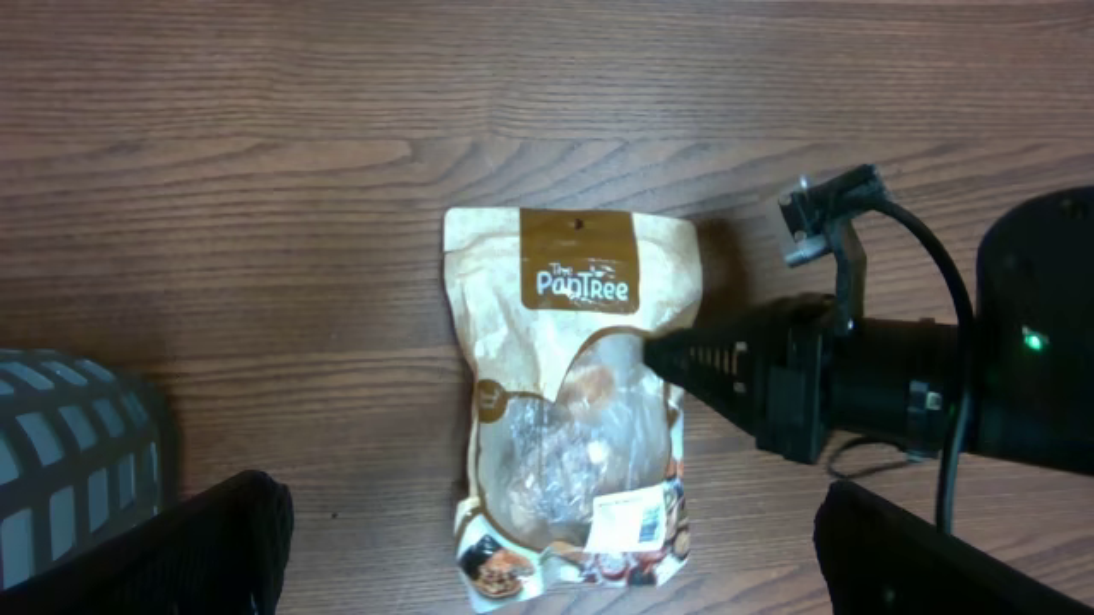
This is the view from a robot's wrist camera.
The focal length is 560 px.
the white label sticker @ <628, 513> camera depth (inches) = 12
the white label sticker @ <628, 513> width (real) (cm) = 4
